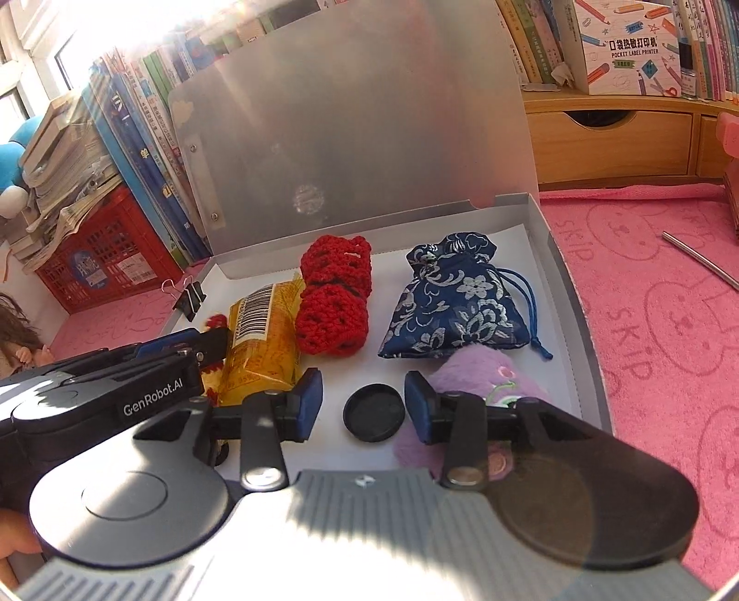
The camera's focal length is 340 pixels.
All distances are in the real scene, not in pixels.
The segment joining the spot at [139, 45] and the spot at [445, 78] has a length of 32.1 cm.
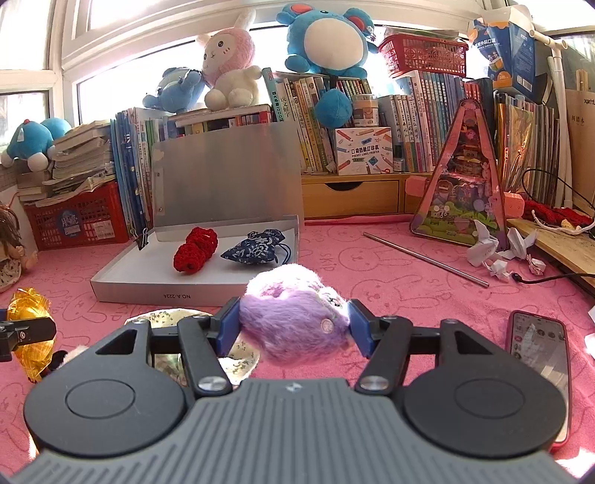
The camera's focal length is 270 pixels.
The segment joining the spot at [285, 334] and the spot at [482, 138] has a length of 41.3 cm.
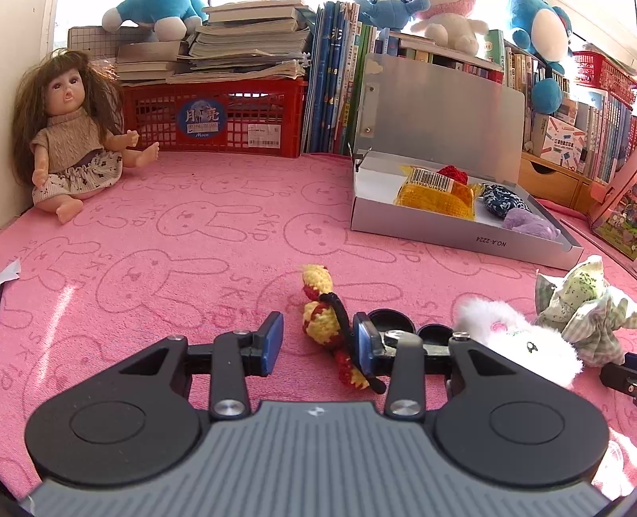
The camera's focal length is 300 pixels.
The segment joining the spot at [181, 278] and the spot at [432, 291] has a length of 19.5 cm.
